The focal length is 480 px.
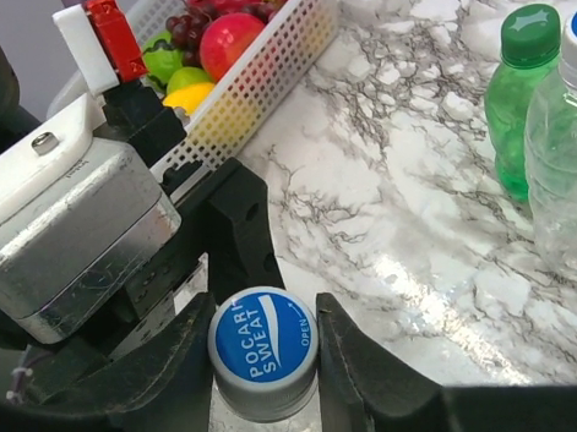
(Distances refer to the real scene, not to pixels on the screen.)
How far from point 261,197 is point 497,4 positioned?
0.448 meters

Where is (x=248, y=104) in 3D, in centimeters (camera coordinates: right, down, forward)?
(-4.3, -11.9, 52.3)

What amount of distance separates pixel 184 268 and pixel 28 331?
93 millimetres

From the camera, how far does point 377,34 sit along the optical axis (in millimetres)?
559

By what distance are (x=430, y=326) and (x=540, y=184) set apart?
0.502ft

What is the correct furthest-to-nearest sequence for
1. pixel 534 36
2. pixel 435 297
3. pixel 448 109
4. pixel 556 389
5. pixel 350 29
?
pixel 350 29
pixel 448 109
pixel 435 297
pixel 534 36
pixel 556 389

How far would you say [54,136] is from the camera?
10.5 centimetres

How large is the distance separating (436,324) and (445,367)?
0.034 m

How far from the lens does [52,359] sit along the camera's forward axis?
0.142 meters

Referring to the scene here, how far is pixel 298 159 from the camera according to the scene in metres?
0.520

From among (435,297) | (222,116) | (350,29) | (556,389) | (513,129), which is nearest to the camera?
(556,389)

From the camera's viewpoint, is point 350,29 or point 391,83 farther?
point 350,29

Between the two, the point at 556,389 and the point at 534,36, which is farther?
the point at 534,36

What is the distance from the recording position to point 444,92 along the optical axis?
18.77 inches

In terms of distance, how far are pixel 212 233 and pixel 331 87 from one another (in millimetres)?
405

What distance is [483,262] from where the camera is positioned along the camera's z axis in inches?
14.88

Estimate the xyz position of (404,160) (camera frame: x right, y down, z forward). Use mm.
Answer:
(110, -52, 458)

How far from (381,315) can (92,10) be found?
0.339 metres

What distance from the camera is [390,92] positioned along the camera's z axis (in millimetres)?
508

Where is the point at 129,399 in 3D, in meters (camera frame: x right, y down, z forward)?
(-0.024, 0.028, 0.071)

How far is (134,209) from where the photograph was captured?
10.4 centimetres

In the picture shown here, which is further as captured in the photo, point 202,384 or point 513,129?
point 513,129

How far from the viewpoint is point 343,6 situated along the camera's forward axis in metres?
0.612
